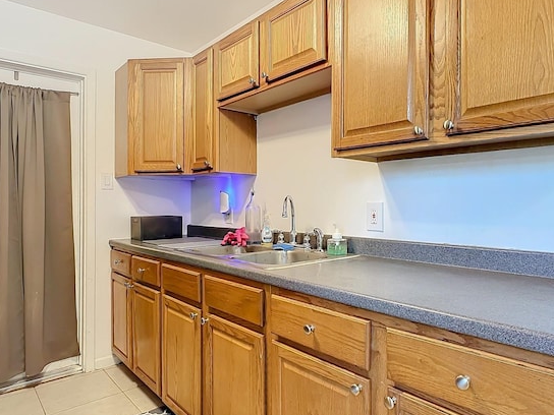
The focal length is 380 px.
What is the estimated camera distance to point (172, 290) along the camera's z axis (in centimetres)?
186

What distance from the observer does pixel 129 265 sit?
7.64 feet

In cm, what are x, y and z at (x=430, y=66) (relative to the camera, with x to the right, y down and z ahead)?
(50, -46, 120)

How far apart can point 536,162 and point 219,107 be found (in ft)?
5.18

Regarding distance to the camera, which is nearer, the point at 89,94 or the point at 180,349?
the point at 180,349

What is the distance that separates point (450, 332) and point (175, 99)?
2132mm

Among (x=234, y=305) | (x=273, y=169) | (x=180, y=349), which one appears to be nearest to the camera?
(x=234, y=305)

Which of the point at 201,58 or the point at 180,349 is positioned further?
the point at 201,58

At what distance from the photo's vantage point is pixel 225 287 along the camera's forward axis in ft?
4.90

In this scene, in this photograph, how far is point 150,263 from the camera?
6.79 feet

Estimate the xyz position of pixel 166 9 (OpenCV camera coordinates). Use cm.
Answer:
(-68, -123, 234)

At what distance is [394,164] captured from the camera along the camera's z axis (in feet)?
5.37

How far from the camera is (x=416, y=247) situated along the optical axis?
152cm

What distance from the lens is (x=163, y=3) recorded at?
2.27m

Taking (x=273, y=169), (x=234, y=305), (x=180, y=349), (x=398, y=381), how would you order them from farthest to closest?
(x=273, y=169) > (x=180, y=349) > (x=234, y=305) > (x=398, y=381)

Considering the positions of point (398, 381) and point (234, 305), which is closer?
point (398, 381)

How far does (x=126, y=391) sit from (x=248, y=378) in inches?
50.7

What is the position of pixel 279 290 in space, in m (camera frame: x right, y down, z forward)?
(0.01, 0.28, 1.27)

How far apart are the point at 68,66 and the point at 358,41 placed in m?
1.98

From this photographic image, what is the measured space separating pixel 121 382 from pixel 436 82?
7.96ft

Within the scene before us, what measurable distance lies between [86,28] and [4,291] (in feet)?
5.68

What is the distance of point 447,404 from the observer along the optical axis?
83 cm

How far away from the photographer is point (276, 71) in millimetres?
1749
